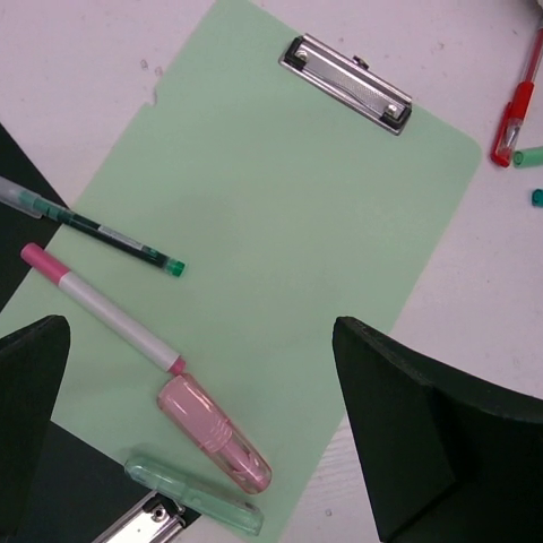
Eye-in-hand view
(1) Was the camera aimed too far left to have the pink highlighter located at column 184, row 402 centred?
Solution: no
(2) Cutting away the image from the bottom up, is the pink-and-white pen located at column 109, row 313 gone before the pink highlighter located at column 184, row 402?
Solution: no
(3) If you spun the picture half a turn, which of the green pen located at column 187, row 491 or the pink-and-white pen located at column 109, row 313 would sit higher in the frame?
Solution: the green pen
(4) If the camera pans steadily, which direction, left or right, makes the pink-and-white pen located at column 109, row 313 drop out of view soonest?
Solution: right
